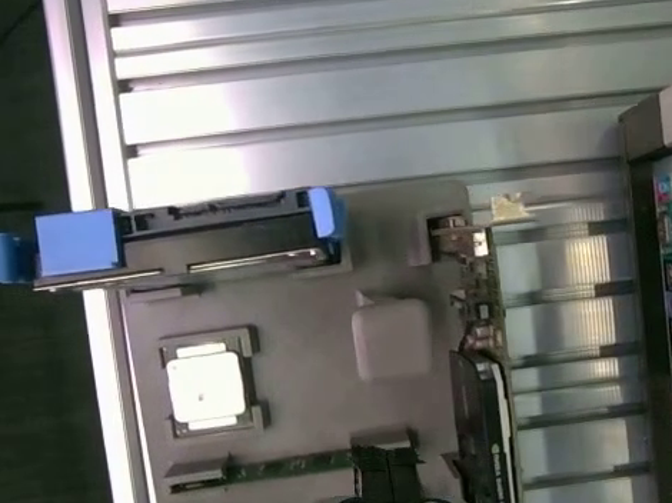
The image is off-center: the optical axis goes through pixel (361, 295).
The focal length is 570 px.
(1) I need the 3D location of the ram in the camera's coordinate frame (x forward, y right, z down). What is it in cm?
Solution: (33.8, -4.9, 10.3)
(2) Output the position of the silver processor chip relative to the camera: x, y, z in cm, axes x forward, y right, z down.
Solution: (33.0, -9.1, 5.3)
